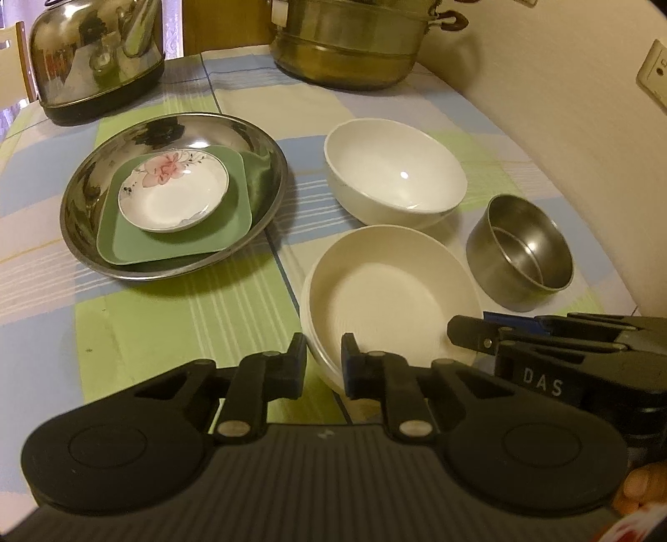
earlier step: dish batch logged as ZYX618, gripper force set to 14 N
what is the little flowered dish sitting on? a green square dish
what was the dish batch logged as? the dish batch was logged as ZYX618.
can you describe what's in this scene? a gripper is reaching over a table covered with a checked cloth, with several bowls and dishes laid out on it. a shiny kettle and a big metal pot sit at the back, near a plain wall. another black device with white letters on it pokes in from the right.
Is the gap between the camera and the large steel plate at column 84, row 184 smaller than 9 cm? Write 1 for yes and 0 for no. 0
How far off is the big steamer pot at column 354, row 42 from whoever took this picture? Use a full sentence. The distance between the lens and the big steamer pot at column 354, row 42 is 34.4 cm.
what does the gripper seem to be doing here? handling or sorting dishes
